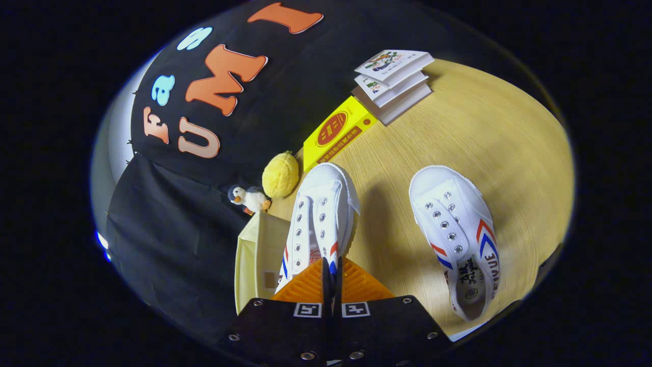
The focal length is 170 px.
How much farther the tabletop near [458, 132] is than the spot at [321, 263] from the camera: 3 inches.
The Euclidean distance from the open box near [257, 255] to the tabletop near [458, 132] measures 15 inches.
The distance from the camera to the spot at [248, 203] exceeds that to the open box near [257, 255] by 20 inches.
